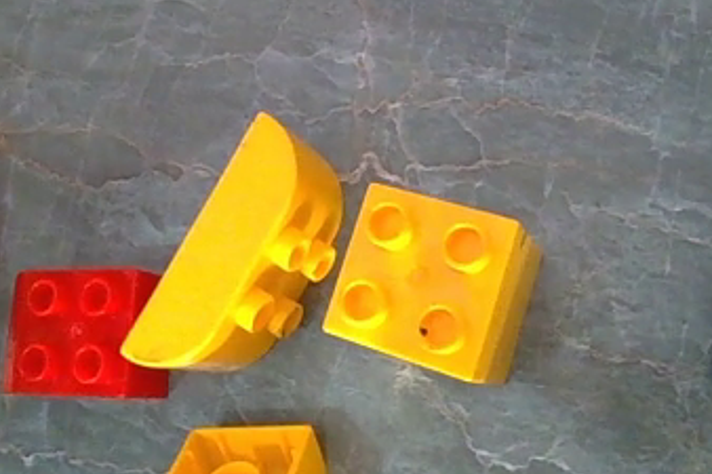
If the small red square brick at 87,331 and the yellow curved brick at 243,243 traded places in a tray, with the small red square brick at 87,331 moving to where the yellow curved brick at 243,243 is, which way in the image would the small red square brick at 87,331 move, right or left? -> Right
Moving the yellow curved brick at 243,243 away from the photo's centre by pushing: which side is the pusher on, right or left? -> Right
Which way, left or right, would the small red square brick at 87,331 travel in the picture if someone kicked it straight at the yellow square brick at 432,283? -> Right
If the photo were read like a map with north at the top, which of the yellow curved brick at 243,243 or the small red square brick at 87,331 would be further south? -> The small red square brick
